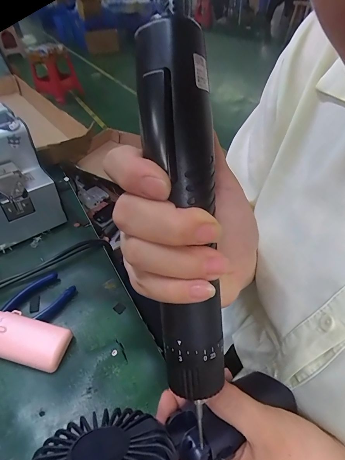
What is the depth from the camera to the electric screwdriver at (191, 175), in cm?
16.2
